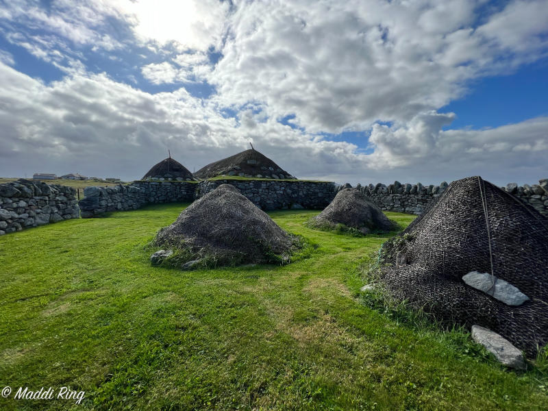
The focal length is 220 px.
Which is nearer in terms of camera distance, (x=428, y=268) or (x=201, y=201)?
(x=428, y=268)

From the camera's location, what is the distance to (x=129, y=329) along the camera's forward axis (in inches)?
133

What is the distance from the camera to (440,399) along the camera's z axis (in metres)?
2.39

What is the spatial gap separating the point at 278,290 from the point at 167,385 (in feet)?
8.64

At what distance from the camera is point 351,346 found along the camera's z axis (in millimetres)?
3137

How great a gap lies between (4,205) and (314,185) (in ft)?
64.9

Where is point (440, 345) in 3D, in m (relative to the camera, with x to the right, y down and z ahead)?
(2.33, 1.97, 3.12)

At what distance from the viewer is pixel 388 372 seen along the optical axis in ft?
8.86

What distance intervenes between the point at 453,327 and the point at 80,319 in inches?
229

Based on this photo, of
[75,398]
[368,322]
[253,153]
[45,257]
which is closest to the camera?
[75,398]

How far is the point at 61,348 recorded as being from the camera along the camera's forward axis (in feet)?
9.87

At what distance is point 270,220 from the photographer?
28.3 feet

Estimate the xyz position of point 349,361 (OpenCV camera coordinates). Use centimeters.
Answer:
(98, 202, 288)

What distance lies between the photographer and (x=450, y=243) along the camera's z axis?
4223 mm

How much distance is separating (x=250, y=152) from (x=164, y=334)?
27.0 m

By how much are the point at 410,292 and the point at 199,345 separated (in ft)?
11.8

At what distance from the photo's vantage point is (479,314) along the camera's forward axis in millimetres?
3334

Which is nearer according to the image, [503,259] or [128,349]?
[128,349]

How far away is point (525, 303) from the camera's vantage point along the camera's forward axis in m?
3.25

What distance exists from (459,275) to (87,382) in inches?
220

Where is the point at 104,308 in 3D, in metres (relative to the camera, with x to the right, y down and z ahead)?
(-2.97, 1.81, 3.89)

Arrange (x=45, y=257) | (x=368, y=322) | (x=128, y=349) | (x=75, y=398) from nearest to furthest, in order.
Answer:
(x=75, y=398) → (x=128, y=349) → (x=368, y=322) → (x=45, y=257)

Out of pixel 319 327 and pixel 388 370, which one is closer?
pixel 388 370
